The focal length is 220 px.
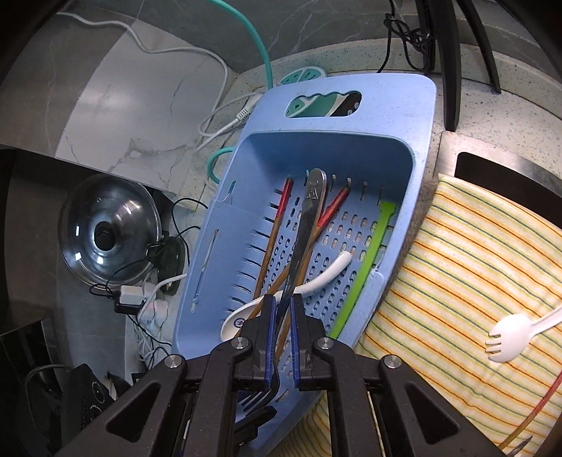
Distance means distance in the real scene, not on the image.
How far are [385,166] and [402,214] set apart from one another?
0.059 meters

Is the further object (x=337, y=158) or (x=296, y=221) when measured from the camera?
(x=296, y=221)

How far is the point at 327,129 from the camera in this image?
0.446 ft

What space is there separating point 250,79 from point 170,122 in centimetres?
18.3

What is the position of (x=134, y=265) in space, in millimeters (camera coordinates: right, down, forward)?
(-381, 54, 464)

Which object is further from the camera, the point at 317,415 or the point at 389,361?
the point at 317,415

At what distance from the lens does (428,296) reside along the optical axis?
0.378 ft

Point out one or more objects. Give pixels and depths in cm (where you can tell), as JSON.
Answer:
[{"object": "white plastic spork", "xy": [509, 333]}, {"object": "fork", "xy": [309, 218], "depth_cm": 11.7}, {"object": "pot lid", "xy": [108, 231], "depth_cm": 38.0}, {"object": "green utensil", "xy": [365, 266], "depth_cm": 17.3}]

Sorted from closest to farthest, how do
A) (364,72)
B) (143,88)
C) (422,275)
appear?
(422,275)
(364,72)
(143,88)

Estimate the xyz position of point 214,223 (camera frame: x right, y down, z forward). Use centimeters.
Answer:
(-7.0, -2.1, 21.4)

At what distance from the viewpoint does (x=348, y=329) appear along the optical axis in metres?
0.102

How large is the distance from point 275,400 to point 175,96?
1.613 ft

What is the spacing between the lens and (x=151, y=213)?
0.468m

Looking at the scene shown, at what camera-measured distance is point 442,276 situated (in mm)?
111

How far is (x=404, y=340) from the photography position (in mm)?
120

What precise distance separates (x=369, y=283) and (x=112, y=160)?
0.411m

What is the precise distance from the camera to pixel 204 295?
235 millimetres

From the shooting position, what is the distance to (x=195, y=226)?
0.393 m
